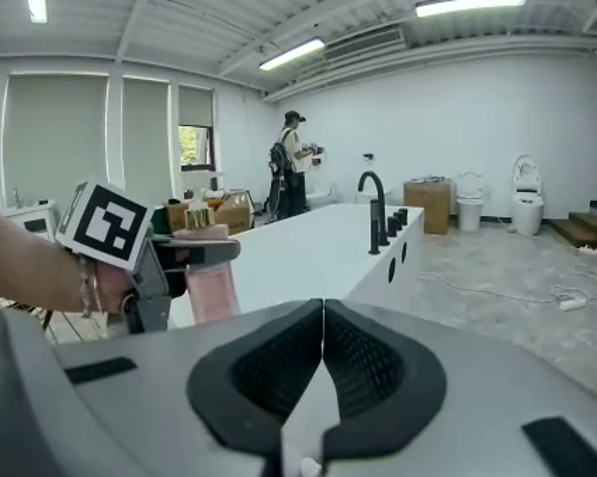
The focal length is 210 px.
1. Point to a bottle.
212,291
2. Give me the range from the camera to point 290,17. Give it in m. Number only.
1.75
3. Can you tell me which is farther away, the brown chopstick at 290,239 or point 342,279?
Not in view
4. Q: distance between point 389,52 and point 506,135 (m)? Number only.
2.05
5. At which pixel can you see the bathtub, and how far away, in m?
298,247, 0.86 meters
